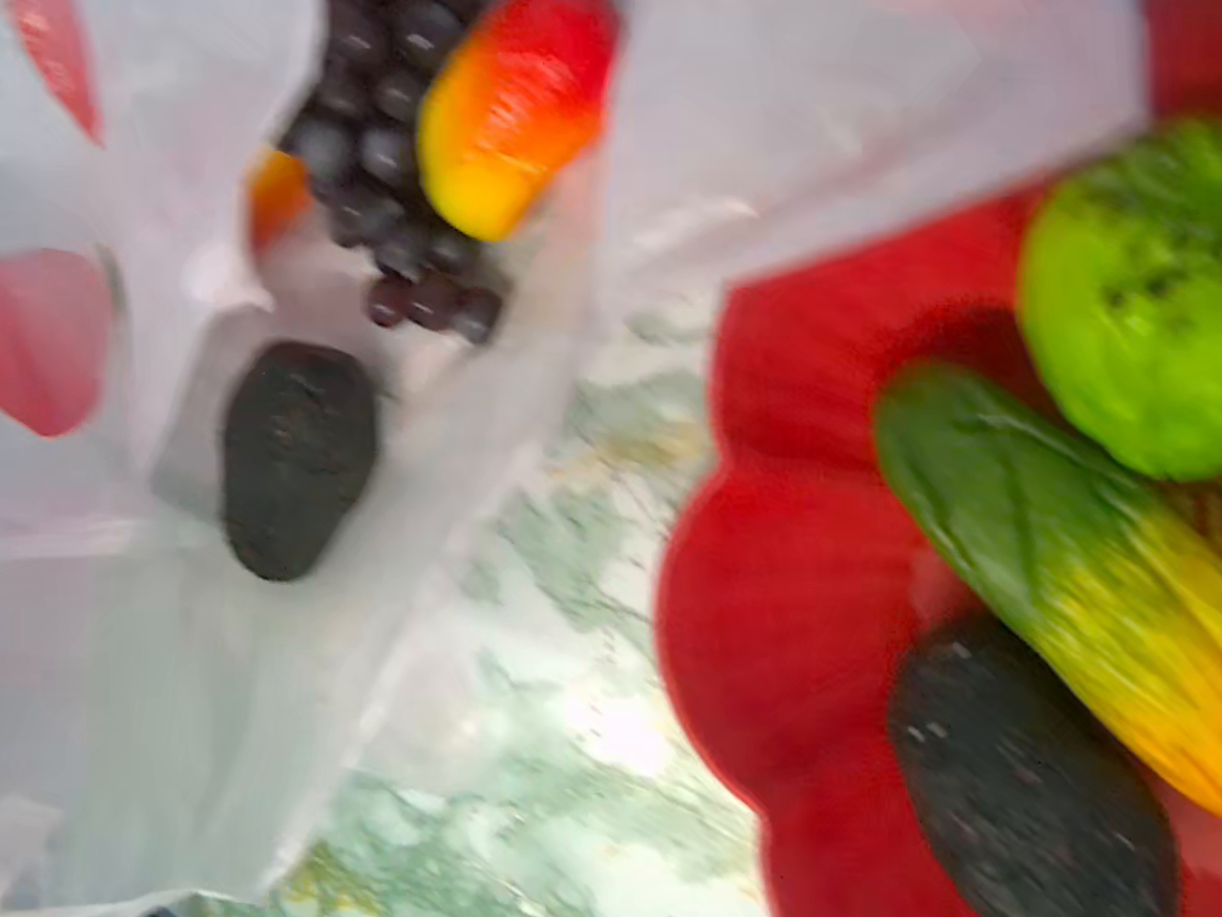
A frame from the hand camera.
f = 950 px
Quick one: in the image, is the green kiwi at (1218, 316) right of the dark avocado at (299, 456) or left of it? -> right
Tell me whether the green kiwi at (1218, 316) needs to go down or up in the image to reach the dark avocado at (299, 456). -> down
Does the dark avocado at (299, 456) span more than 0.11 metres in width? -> No.
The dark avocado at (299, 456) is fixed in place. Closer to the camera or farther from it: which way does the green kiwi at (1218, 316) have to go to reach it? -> farther
